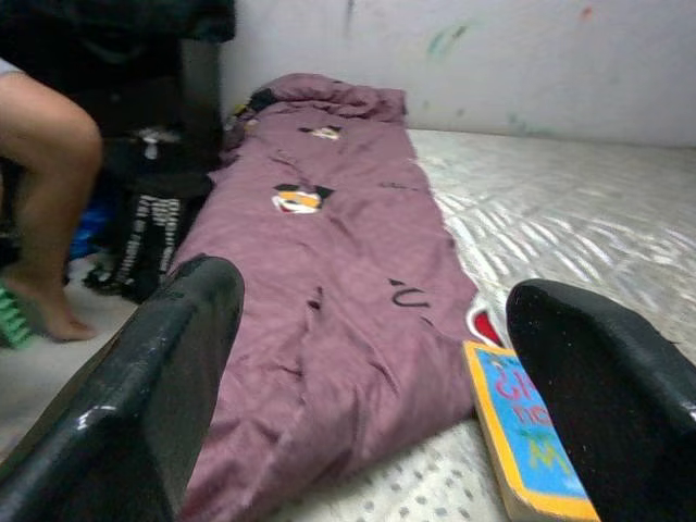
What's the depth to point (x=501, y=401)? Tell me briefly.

About 15.6 inches.

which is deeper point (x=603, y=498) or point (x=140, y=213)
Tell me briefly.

Point (x=140, y=213) is further.

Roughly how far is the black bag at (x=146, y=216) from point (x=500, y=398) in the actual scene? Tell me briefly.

38.0 inches or so.

